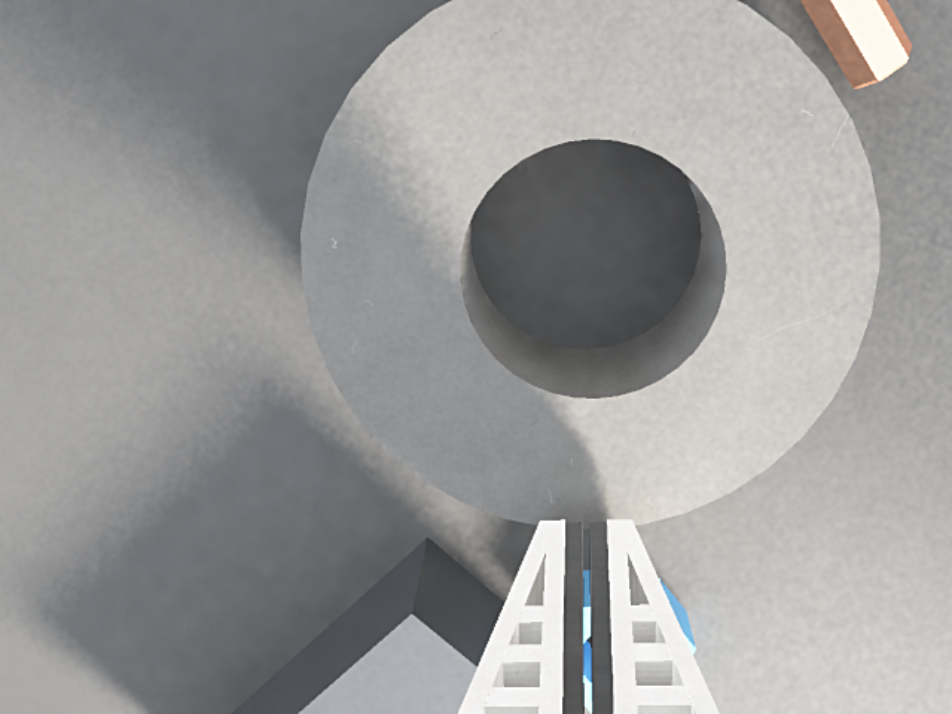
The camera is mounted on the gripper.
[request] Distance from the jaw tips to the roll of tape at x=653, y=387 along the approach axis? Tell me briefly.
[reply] About 0.8 centimetres along the axis.
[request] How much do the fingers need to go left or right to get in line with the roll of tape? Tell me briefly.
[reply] For the roll of tape: 0.8 centimetres right.
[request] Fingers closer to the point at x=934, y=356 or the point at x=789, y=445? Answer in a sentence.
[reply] The answer is the point at x=789, y=445.
